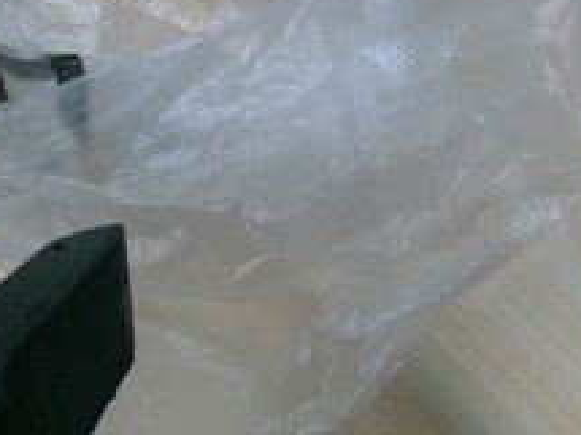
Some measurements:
How far away does the spot at pixel 471,290 sit from the point where this was shot?

15.3cm

Who's farther from the camera here, the spot at pixel 401,203 or the spot at pixel 31,344?

the spot at pixel 401,203

Taking depth into account, what's the distance between the spot at pixel 387,344 and the spot at pixel 31,344?

9.9cm

Farther one, the spot at pixel 58,387 or the spot at pixel 77,9?

the spot at pixel 77,9

In this picture, how far from the camera is the spot at pixel 274,282?

15.8cm

I want to know how far the spot at pixel 387,344 is from the camera.

14.8cm

How far do you reckon the spot at pixel 274,282 is from the spot at pixel 77,9?

8.0cm

